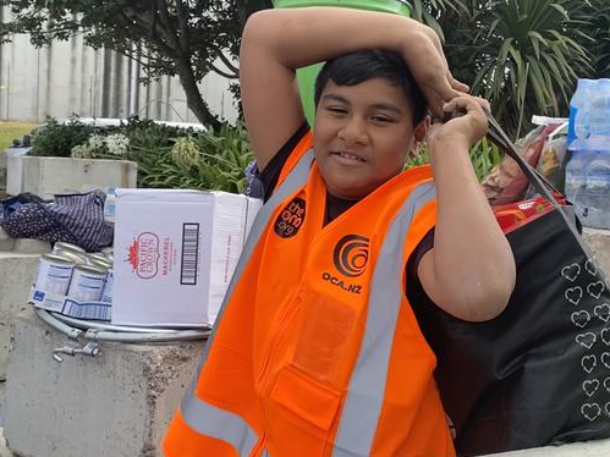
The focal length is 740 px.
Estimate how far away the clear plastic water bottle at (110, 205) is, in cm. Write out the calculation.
Edges: (110, 187), (109, 222)
True size ≈ 13.9 cm
Size in pixels = sqrt((110 - 109)^2 + (222 - 187)^2) = 35 px
Distance = focal length * true size / size in pixels = 740 * 13.9 / 35 = 293.9 cm
